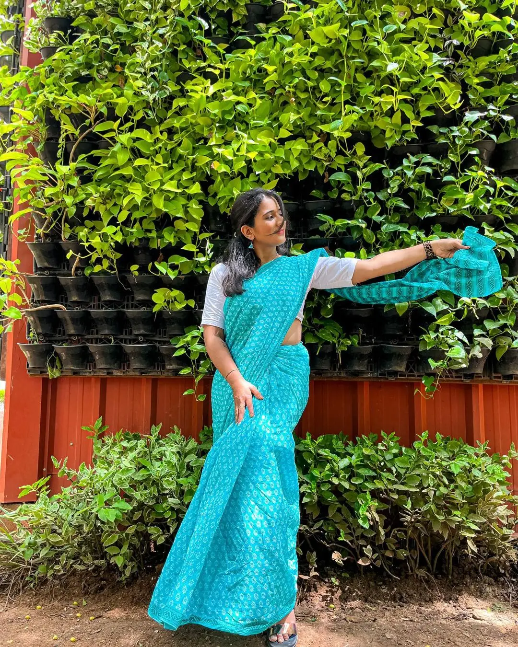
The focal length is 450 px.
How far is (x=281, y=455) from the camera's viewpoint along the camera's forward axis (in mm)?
1798

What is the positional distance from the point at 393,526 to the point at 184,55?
2.78 m

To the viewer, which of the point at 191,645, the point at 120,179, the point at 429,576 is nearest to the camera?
the point at 191,645

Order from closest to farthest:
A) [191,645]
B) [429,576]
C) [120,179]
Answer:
[191,645]
[429,576]
[120,179]

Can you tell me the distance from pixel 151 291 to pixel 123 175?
2.23ft

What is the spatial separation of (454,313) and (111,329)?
190 centimetres

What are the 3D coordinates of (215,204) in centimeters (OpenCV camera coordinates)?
(-25, -67, 251)

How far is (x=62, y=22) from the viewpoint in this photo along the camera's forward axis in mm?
2725

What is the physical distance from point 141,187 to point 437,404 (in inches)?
79.8

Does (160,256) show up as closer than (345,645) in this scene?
No

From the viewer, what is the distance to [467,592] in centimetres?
206

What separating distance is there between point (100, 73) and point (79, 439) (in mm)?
2202

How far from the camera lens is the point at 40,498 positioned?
2.24 m

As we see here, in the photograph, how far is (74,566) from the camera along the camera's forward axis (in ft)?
6.92

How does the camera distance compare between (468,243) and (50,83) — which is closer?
(468,243)

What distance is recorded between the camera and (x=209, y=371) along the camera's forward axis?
2.48 m

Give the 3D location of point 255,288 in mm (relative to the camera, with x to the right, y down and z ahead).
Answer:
(-13, -148, 1885)

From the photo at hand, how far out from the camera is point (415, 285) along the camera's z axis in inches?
80.9

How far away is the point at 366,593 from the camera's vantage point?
205 cm

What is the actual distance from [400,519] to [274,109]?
7.25ft

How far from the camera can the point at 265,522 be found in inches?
64.7

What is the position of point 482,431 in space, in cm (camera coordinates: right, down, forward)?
(122, 59, 244)

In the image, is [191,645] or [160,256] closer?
[191,645]
